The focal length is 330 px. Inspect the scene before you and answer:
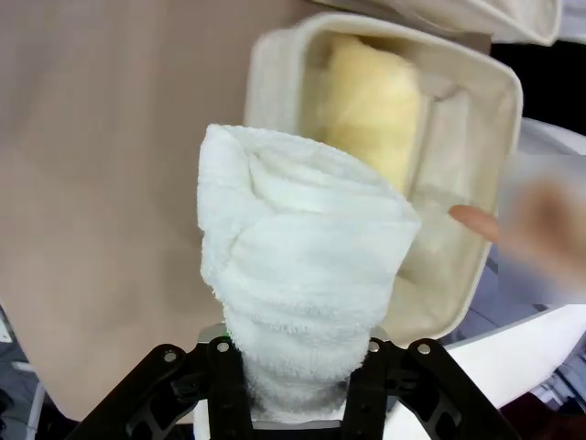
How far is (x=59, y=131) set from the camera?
244 millimetres

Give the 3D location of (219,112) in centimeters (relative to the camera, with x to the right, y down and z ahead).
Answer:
(-6.7, -10.4, 28.3)

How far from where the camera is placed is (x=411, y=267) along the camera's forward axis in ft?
1.29

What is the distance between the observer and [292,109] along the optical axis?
0.18 meters

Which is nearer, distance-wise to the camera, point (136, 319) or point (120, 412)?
point (120, 412)

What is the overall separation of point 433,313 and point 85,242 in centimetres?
39.0

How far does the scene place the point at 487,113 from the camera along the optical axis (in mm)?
279

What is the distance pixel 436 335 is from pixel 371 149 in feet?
0.76

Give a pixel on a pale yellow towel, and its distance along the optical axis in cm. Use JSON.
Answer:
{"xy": [370, 105], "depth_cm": 23.1}

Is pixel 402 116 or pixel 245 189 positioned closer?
pixel 245 189

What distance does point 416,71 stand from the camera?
0.748 ft

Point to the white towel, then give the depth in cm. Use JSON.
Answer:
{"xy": [303, 302], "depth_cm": 10.2}

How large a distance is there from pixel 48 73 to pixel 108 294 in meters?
0.24

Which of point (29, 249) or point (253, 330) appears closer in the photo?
point (253, 330)

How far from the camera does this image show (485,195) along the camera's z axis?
296mm

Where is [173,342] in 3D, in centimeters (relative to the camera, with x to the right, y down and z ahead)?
(-15.1, 14.5, 37.9)

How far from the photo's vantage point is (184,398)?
4.16 inches

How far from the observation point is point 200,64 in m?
0.26

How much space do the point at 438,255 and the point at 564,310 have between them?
0.83 metres
